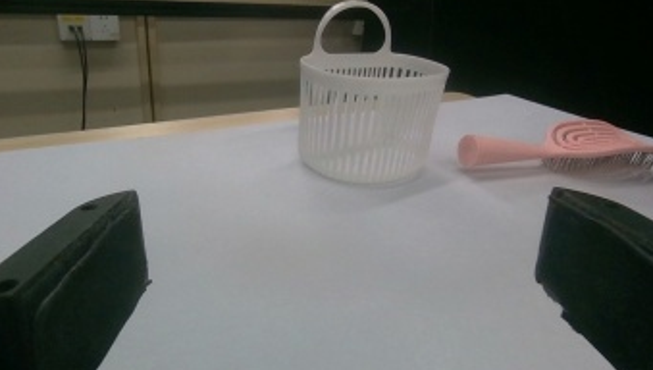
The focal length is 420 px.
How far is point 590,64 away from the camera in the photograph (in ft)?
3.30

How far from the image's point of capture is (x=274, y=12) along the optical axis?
140.1cm

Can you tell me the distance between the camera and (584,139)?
1.451 ft

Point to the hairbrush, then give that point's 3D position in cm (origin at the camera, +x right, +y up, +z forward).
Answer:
(563, 147), at (23.6, 3.8, 43.1)

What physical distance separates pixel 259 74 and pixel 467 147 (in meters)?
1.38

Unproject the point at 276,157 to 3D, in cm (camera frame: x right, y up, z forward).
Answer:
(-4.8, 2.7, 39.6)

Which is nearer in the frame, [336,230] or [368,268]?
[368,268]

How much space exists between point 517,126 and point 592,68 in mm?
603

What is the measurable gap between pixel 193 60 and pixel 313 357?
4.841 feet

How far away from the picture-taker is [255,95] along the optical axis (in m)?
1.69

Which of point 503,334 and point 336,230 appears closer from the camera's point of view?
point 503,334

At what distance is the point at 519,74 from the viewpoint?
119.3 centimetres

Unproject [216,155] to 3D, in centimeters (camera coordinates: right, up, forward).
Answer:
(-10.3, 2.8, 38.4)

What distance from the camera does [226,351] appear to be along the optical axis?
7.76 inches

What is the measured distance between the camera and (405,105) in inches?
13.17

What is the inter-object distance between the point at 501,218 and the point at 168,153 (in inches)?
11.53

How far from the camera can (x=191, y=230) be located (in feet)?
0.91

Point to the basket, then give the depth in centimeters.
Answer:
(370, 116), 33.0 centimeters

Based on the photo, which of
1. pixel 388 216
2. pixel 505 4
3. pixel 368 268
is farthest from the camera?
pixel 505 4
